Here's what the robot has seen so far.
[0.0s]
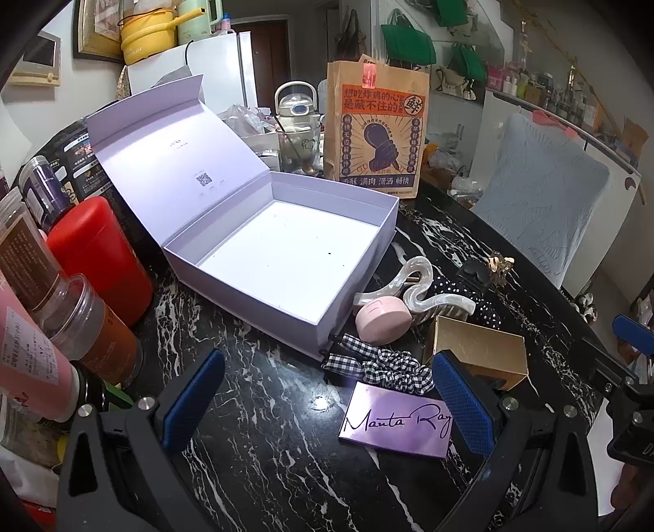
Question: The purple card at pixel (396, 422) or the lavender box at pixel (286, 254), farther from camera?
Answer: the lavender box

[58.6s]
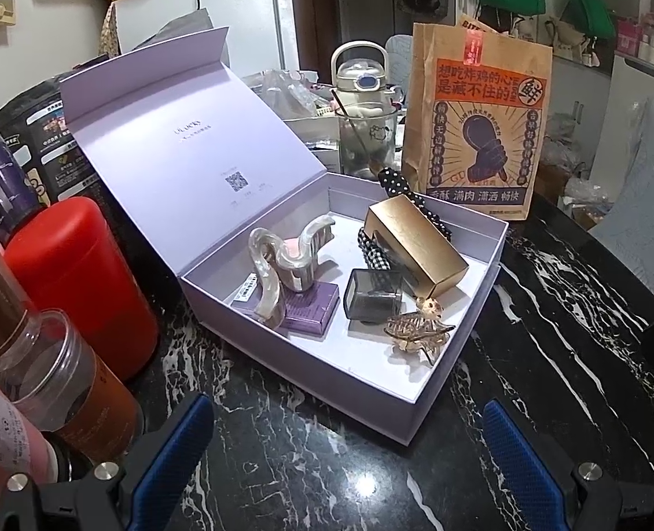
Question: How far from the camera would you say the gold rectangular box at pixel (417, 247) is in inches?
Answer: 12.0 inches

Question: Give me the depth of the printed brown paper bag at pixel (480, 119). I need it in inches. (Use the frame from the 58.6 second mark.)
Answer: 13.2 inches

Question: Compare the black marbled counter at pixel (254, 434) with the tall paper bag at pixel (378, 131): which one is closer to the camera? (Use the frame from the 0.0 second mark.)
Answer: the black marbled counter

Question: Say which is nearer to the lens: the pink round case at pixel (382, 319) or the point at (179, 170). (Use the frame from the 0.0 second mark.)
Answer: the pink round case at pixel (382, 319)

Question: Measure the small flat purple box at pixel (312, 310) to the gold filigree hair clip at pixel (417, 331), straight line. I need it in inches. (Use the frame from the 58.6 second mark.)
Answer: 3.6 inches

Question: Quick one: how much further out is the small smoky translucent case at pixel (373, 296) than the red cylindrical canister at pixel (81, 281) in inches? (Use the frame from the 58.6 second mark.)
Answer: 2.6 inches

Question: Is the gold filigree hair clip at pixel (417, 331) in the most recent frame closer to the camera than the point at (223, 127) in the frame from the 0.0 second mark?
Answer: yep

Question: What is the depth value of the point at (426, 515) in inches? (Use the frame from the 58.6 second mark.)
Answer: 7.0 inches

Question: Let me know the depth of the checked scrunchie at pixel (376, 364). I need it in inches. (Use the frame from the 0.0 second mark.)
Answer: 7.8 inches

